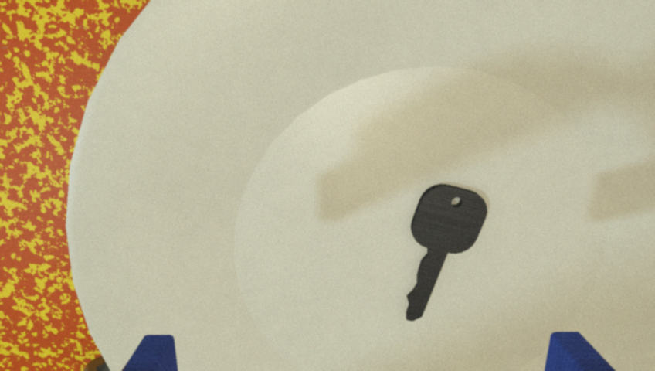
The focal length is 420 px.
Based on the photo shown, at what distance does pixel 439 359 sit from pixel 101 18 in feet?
0.605

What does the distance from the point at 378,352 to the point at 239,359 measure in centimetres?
5.9

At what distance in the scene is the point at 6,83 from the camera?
0.477 feet

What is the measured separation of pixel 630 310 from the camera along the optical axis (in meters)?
0.168

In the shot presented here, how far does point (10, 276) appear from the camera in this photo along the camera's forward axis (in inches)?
6.72

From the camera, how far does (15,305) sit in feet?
0.576

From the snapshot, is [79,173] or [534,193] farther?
[534,193]

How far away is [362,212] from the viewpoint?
0.159 meters

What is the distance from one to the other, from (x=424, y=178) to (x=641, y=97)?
0.075 meters

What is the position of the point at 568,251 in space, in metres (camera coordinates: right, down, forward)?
(0.095, 0.026, 0.165)

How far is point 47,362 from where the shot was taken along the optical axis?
185 mm

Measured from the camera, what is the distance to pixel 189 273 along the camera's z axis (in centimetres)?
16.1

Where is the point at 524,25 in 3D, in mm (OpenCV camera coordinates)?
(62, -50, 132)

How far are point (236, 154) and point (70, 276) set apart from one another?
0.090 metres

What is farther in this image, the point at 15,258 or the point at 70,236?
the point at 15,258

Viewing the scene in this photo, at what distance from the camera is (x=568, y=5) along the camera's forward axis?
12.8cm

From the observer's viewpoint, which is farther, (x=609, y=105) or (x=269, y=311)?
(x=269, y=311)
